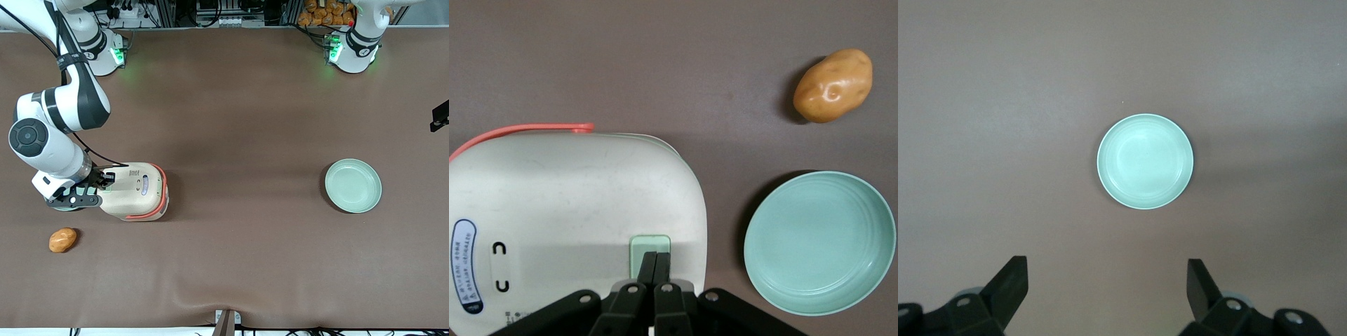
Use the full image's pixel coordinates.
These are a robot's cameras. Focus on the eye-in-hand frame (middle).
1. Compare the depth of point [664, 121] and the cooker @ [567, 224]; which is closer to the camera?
cooker @ [567, 224]
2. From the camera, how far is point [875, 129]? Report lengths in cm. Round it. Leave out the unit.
35
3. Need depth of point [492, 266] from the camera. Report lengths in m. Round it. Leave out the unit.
0.17
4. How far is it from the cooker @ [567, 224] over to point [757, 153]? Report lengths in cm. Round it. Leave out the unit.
26
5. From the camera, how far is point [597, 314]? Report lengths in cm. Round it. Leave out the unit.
8
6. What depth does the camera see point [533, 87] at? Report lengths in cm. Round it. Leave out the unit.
33
